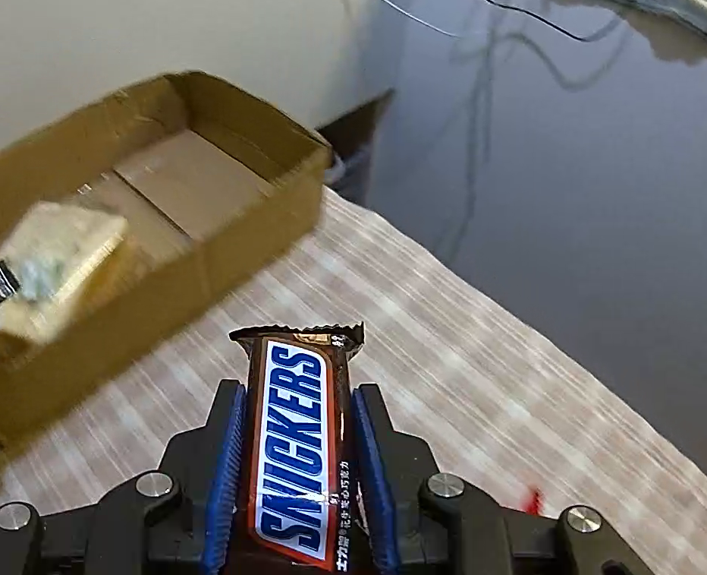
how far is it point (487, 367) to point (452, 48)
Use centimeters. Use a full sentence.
The vector from point (487, 367) to point (452, 48) has a length of 52.3 centimetres.
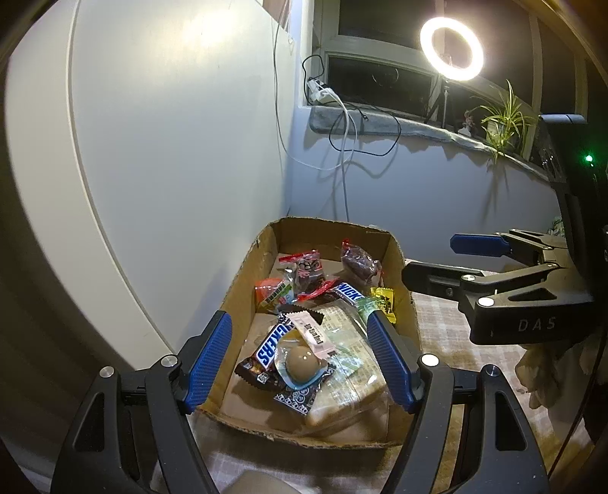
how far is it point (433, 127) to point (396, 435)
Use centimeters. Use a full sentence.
The vector from point (433, 127) to point (396, 435) has a length of 72.5 centimetres.
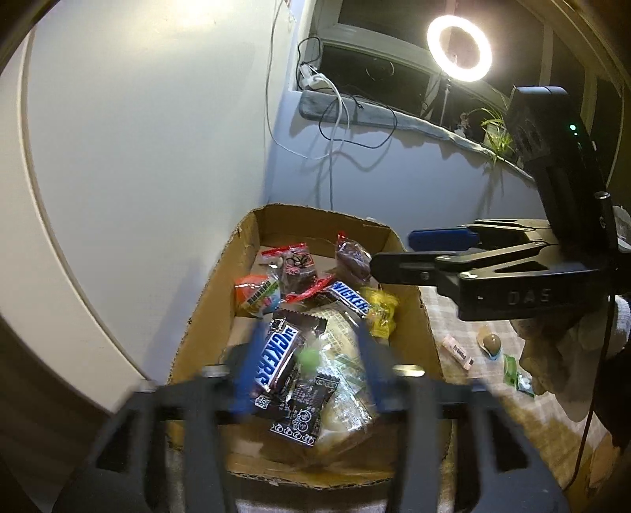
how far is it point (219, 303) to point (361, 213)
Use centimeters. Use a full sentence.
The vector from point (219, 303) to point (361, 213) has a length of 62.1 centimetres.
